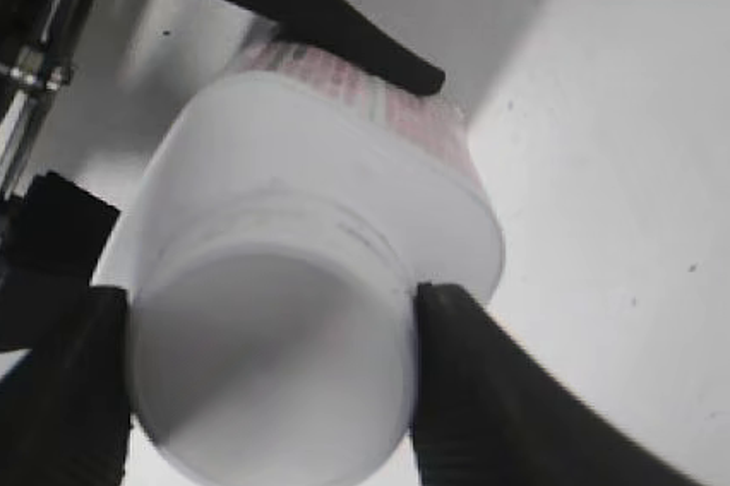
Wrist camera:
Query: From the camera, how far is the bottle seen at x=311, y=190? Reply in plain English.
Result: Around 4.7 in.
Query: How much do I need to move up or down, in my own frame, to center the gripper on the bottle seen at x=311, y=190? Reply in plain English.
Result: 0.8 in up relative to the gripper axis.
